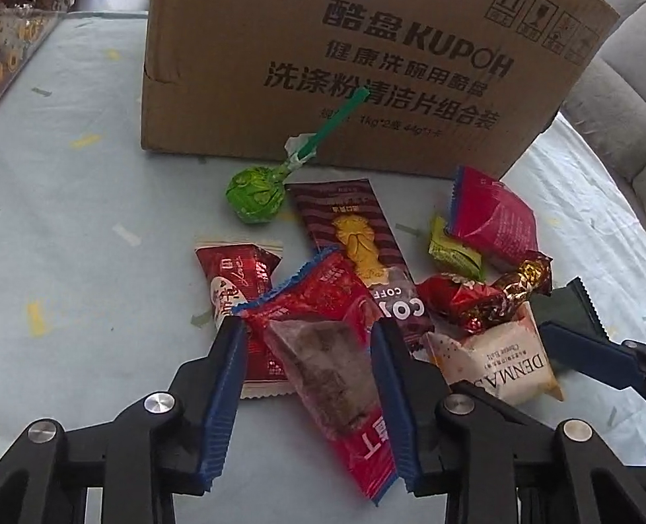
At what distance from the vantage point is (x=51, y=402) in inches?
4.28

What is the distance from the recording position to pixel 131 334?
0.134 meters

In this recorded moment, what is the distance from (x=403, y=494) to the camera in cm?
13.1

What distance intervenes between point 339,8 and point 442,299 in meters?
0.128

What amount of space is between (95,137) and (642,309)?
397 mm

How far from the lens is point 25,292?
0.125 meters

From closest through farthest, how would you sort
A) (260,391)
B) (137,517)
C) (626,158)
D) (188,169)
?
1. (137,517)
2. (260,391)
3. (188,169)
4. (626,158)

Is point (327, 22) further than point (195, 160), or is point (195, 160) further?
point (195, 160)

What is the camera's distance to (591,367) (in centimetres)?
15.2

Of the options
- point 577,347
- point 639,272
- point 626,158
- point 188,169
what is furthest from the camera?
point 626,158

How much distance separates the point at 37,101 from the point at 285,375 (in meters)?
0.203

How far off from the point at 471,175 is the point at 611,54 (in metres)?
1.630

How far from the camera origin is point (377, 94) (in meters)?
0.179

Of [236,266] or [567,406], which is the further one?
[567,406]

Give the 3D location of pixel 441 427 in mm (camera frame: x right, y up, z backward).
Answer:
(24, -34, -75)

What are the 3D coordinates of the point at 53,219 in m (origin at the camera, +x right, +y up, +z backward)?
(-0.115, 0.016, -0.145)

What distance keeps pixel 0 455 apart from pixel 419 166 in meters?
0.247

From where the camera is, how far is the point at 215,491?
0.113m

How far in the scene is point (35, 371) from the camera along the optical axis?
4.40 inches

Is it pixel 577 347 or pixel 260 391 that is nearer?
pixel 260 391

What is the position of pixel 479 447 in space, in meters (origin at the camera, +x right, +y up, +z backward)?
(0.028, -0.034, -0.064)

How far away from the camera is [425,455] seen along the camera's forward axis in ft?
0.228

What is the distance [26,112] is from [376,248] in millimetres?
204
